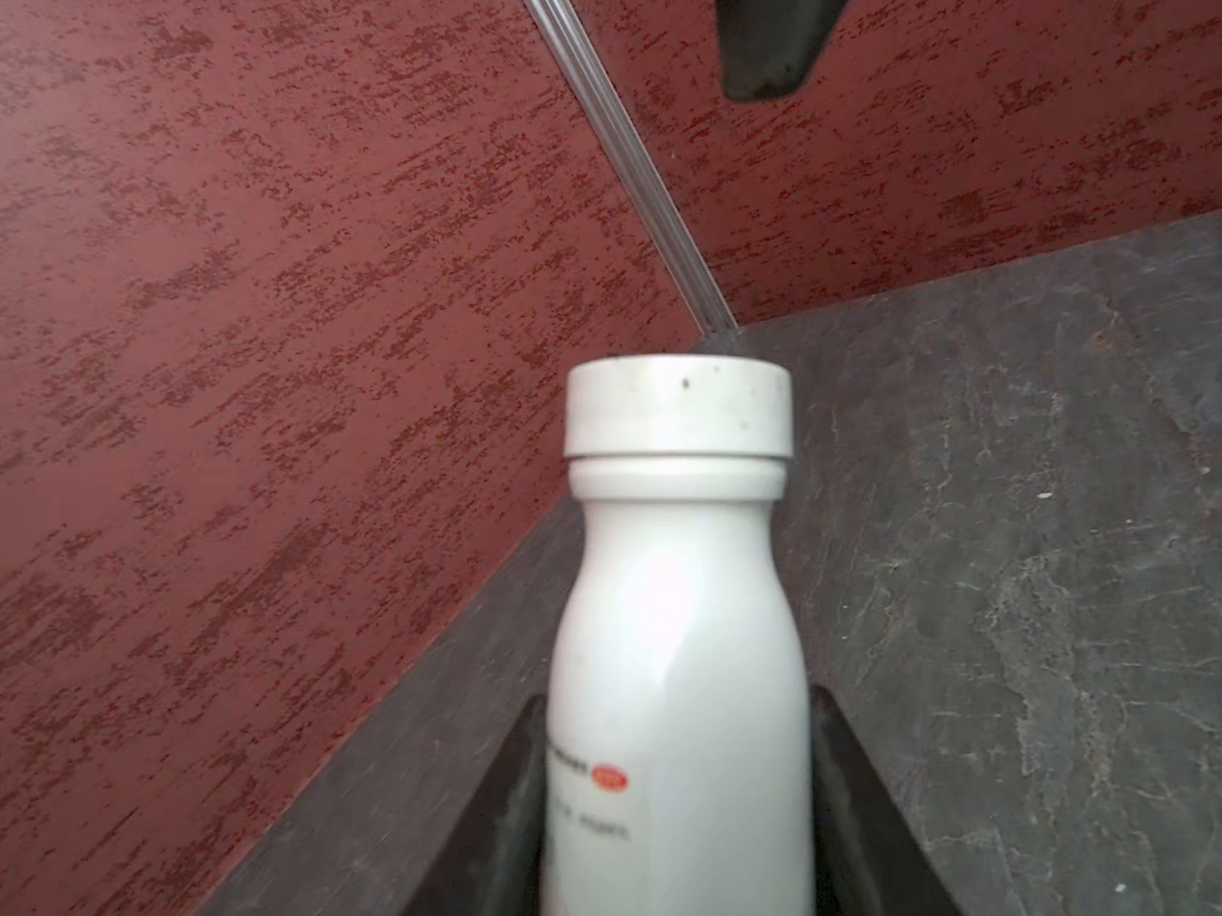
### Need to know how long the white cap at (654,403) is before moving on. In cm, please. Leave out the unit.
3.0

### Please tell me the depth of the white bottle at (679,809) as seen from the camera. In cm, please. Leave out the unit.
6.9

